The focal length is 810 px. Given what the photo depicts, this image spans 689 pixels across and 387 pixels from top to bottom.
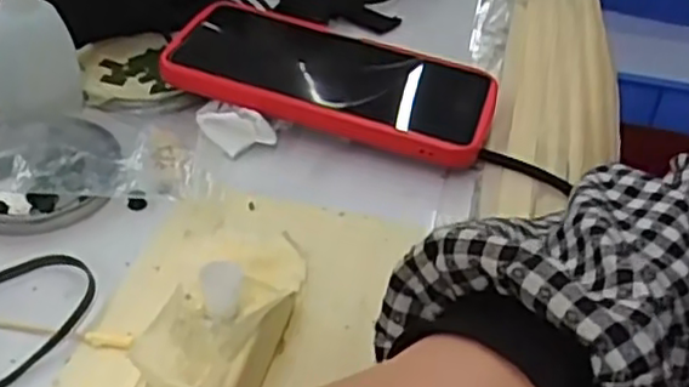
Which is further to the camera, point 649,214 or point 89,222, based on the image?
point 89,222

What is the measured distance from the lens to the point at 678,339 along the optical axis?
0.790ft

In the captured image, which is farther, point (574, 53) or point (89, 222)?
point (574, 53)

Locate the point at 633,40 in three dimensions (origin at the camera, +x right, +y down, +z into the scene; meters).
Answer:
(0.447, -0.236, 1.262)

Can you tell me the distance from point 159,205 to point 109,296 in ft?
0.163

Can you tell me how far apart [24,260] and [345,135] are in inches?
6.27

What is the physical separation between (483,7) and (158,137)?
26.5 cm

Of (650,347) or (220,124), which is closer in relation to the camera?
(650,347)

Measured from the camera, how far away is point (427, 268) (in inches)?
9.45

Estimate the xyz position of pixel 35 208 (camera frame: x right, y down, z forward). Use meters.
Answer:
(-0.139, 0.007, 0.359)

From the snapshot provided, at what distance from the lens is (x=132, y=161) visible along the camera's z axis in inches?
14.37

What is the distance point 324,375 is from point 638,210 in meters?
0.128

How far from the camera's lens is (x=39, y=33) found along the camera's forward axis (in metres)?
0.386

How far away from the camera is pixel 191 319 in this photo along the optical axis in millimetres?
271

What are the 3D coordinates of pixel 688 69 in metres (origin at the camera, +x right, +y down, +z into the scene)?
(0.521, -0.188, 1.241)

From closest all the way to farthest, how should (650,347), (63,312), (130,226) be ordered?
(650,347) → (63,312) → (130,226)

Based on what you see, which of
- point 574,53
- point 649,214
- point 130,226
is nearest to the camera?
point 649,214

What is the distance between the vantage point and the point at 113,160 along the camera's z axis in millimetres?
367

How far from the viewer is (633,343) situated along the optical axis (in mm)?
197

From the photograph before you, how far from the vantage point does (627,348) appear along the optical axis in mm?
196

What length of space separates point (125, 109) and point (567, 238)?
252 millimetres

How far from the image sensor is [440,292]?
0.243 metres

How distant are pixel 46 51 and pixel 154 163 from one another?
82 mm
